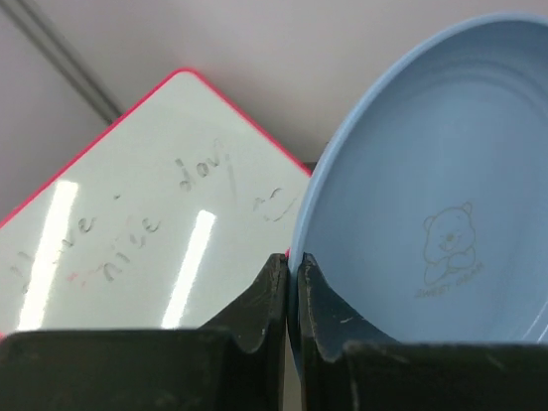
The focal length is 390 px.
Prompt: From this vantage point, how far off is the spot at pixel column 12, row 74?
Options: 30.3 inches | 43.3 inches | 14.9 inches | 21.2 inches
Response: 21.2 inches

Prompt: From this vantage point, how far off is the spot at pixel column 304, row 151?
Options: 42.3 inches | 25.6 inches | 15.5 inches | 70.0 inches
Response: 25.6 inches

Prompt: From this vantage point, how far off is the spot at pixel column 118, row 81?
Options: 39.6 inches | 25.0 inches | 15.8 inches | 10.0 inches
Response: 25.0 inches

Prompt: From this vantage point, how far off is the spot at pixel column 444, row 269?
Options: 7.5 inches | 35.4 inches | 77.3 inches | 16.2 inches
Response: 7.5 inches

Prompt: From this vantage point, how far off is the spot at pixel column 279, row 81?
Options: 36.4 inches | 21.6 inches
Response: 21.6 inches

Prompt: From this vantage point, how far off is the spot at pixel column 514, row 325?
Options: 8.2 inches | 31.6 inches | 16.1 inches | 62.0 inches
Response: 8.2 inches

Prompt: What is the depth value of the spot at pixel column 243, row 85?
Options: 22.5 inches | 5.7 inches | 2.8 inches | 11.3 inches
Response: 22.5 inches

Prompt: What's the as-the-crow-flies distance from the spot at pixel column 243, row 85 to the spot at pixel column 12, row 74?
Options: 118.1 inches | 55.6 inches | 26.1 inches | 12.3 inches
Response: 12.3 inches

